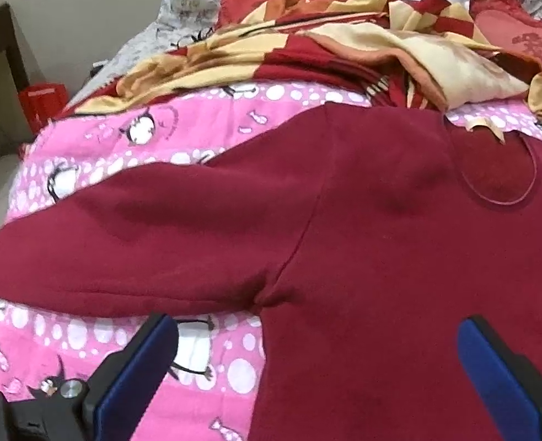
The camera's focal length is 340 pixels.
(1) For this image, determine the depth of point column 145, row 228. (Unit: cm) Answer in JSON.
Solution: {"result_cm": 25.5}
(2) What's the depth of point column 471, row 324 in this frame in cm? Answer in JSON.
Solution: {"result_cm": 8.9}
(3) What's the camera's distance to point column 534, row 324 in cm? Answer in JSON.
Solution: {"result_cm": 18.3}
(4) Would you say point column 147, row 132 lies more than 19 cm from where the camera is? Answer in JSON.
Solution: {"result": true}
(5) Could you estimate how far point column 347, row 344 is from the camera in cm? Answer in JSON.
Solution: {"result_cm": 20.1}
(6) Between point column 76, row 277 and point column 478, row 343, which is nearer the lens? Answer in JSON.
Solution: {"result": "point column 478, row 343"}
